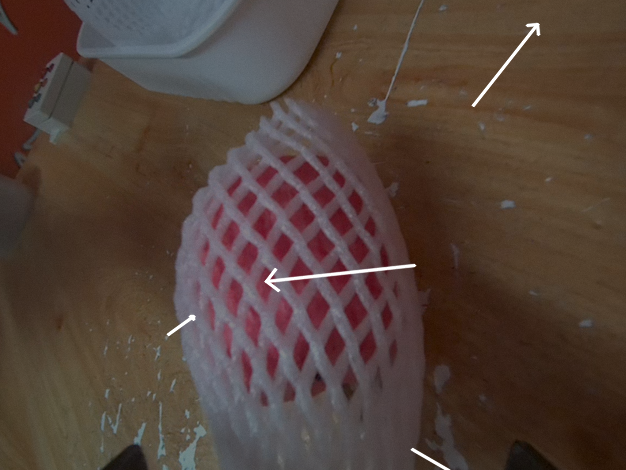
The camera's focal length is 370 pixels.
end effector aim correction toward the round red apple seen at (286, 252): left: 0.01 metres and up: 0.04 metres
